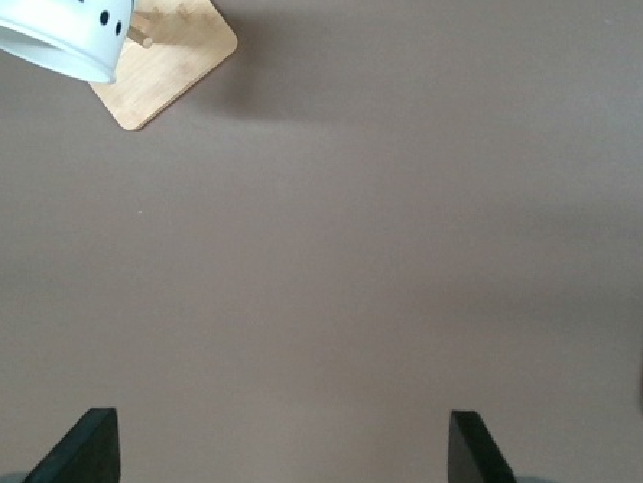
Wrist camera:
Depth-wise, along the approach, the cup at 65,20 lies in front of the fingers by 18 centimetres.
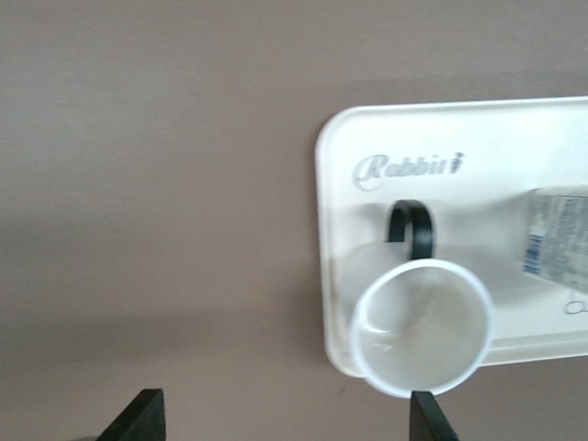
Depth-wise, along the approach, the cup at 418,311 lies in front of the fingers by 19 centimetres.
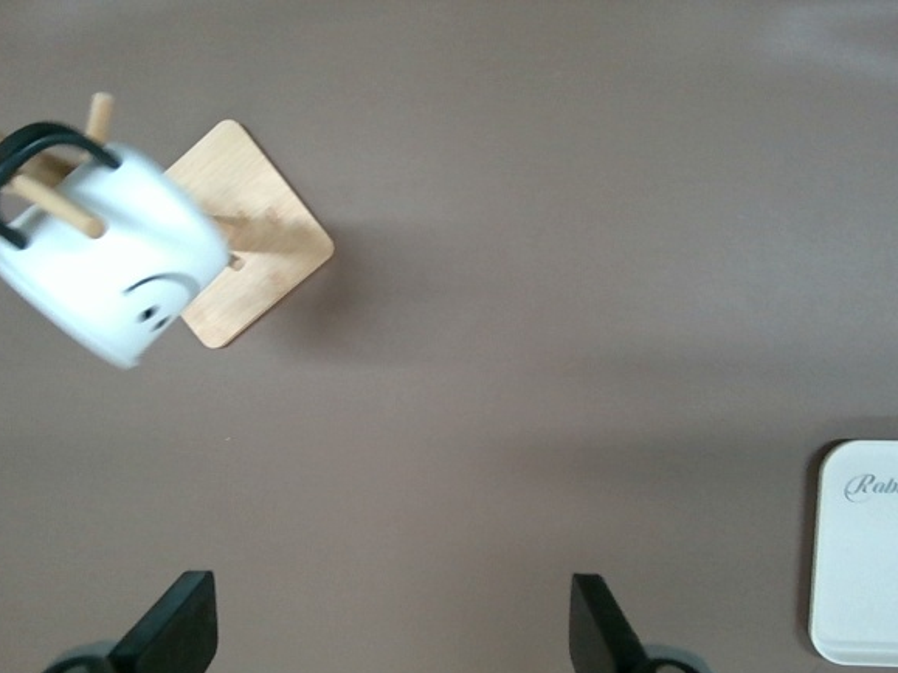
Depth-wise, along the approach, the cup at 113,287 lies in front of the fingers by 14 centimetres.
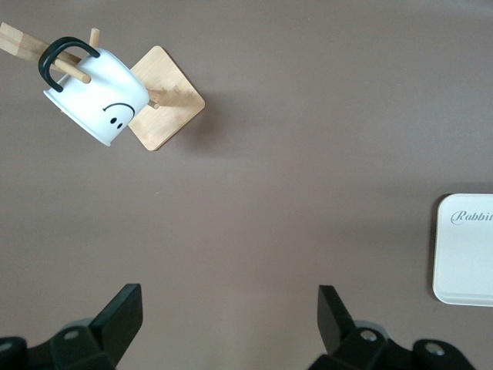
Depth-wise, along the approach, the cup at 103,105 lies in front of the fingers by 20 centimetres.
